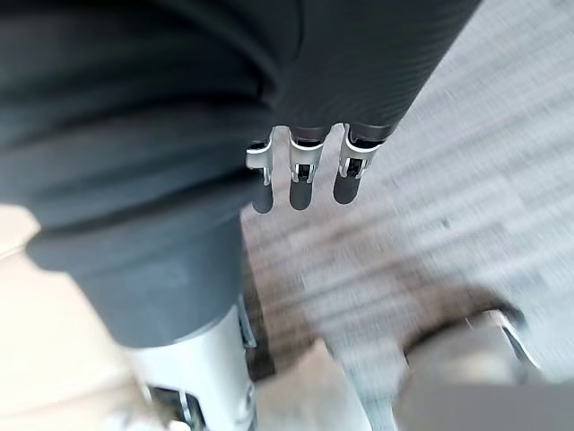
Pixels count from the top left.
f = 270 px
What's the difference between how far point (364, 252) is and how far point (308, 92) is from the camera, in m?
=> approx. 0.501 metres
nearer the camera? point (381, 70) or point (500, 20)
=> point (381, 70)
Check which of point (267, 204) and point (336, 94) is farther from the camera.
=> point (267, 204)
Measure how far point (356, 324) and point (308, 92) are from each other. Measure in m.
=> approx. 0.549 metres
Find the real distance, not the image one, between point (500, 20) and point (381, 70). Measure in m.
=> approx. 0.782 metres
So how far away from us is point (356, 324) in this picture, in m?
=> approx. 0.543 metres
